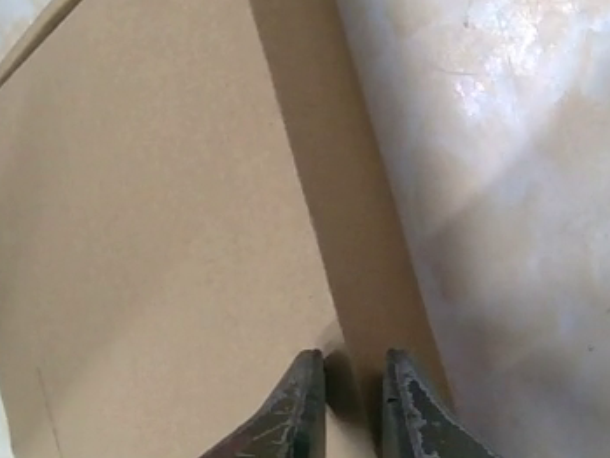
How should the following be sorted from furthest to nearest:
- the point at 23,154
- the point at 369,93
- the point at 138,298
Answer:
1. the point at 23,154
2. the point at 138,298
3. the point at 369,93

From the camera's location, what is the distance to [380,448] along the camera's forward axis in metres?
0.14

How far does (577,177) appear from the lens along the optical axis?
5.32 inches

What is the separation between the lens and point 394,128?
0.547 feet

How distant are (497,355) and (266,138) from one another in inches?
2.56

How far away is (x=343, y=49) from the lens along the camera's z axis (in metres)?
0.17

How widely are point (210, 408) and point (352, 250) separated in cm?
5.5

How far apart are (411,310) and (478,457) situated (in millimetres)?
73

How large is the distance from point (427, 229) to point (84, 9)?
10.5 centimetres

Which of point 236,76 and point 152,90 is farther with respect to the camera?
point 152,90

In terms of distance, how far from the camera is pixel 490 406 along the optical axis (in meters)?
0.15

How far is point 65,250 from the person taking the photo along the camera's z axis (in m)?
0.22

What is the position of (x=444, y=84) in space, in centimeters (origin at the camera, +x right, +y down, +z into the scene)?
(2.9, -3.0, 15.5)

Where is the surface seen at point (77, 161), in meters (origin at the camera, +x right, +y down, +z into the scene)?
(-0.060, -0.018, 0.209)

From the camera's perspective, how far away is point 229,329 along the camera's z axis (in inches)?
6.70

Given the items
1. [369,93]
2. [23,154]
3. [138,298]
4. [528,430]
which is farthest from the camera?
[23,154]

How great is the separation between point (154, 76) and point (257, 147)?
0.125 ft

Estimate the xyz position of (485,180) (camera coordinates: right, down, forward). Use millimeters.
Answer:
(36, -10, 150)

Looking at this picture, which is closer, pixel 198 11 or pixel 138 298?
pixel 198 11

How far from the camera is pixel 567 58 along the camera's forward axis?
0.441ft

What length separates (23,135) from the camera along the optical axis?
22.9 cm

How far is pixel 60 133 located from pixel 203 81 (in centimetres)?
6.4

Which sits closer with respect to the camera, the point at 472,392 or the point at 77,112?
the point at 472,392
